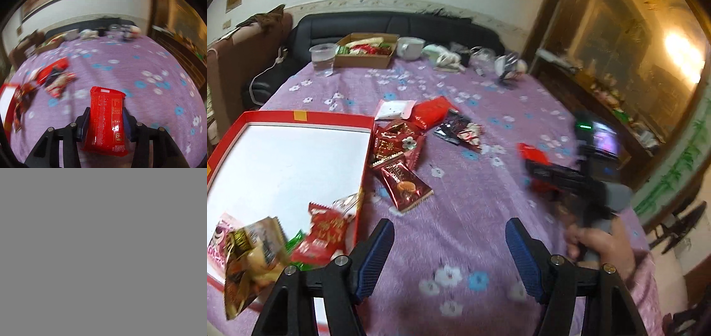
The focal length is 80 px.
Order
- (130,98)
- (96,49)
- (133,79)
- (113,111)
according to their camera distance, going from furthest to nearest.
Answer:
(96,49) → (133,79) → (130,98) → (113,111)

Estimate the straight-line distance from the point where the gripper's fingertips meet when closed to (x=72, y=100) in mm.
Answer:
66

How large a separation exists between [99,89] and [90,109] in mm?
36

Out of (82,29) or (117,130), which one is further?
(82,29)

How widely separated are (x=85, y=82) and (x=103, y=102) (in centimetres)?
7.4

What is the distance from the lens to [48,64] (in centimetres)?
22.5

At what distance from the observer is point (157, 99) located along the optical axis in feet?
0.451

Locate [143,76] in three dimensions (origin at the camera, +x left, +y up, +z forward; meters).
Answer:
(-0.093, 0.032, 0.180)

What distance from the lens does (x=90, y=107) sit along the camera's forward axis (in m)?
0.110

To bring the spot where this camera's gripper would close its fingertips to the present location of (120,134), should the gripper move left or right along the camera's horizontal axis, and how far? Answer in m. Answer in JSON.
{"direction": "right", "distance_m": 0.018}

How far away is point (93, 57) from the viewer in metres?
0.234

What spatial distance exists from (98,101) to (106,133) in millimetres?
47

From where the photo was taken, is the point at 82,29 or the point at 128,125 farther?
the point at 82,29

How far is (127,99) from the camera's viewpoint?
0.462ft

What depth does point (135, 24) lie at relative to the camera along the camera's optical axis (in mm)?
1121

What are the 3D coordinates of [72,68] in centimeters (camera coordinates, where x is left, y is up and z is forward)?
(8.9, 5.6, 19.8)

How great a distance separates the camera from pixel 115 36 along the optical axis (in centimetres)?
39.7

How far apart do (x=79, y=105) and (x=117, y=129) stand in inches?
3.03

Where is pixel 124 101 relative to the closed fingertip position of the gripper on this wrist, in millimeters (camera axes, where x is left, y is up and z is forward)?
(-33, 15, 8)

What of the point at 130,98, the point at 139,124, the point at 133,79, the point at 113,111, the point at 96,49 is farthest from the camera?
the point at 96,49

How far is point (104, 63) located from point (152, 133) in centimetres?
19.3

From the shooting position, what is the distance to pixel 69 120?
11.4 centimetres

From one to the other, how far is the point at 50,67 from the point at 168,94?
32.1 cm

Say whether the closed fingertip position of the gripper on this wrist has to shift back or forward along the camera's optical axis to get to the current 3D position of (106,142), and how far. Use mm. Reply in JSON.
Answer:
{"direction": "back", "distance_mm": 47}

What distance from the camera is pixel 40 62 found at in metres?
0.242

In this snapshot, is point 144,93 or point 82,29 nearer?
point 144,93

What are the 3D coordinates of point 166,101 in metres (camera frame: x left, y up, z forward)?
(-0.130, -0.027, 0.132)
